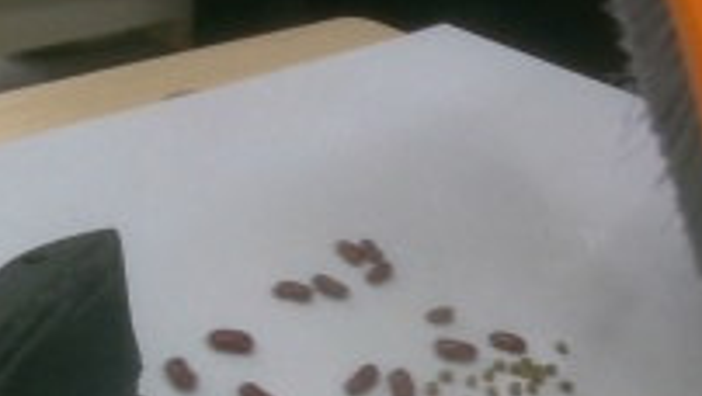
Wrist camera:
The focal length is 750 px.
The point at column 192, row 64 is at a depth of 57.0 centimetres.
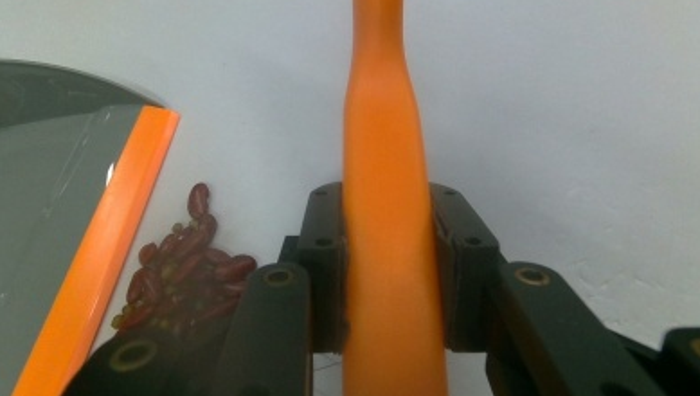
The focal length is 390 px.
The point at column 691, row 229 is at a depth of 16.2 centimetres.
